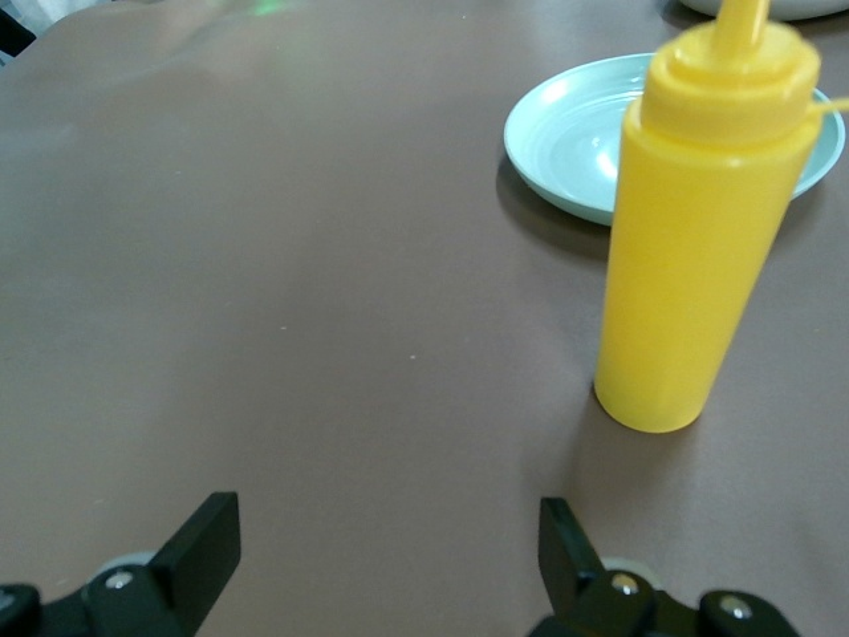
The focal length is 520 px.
[INFO] approach-axis distance from the gripper tips to the plate at x=561, y=129: 23.2 cm
[INFO] measured depth of the yellow squeeze bottle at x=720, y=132: 12.0 cm
[INFO] offset from gripper axis to the plate at x=561, y=129: right by 11.1 cm and up by 17.4 cm
[INFO] the yellow squeeze bottle sideways distance from gripper: right by 7.9 cm
